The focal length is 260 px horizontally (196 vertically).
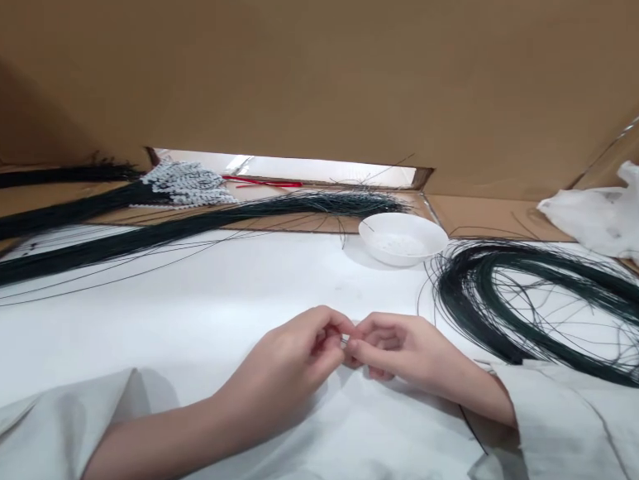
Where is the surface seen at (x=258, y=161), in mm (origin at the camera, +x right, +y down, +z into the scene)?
(-125, -225, 623)

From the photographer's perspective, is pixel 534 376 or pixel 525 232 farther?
pixel 525 232

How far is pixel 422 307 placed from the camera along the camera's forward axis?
0.883ft

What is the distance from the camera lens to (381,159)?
481mm

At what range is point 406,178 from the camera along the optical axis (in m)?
0.586

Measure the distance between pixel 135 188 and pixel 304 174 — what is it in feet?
0.896

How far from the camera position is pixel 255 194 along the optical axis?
482 mm

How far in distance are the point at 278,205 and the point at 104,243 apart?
0.221 meters

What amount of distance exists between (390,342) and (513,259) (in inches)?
10.57

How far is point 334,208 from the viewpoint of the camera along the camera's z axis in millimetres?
418

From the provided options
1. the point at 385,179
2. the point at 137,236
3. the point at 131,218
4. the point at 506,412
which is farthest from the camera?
the point at 385,179

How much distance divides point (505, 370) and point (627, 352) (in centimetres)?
19.5

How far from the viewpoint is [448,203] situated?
480 mm

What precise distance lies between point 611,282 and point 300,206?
48.1cm

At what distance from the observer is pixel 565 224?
1.306 ft

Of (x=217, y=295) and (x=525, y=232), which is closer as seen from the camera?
(x=217, y=295)

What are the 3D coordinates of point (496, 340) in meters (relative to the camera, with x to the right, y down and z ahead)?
(0.178, 0.135, 0.227)

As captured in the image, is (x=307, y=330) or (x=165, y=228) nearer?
(x=307, y=330)

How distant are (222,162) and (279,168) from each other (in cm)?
12.0

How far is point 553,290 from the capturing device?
0.935ft

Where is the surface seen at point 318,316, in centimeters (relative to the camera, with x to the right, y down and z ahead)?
(0.0, 7.7, 19.4)

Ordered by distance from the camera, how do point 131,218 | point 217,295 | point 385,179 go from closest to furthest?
point 217,295
point 131,218
point 385,179

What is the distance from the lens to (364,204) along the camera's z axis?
438 mm
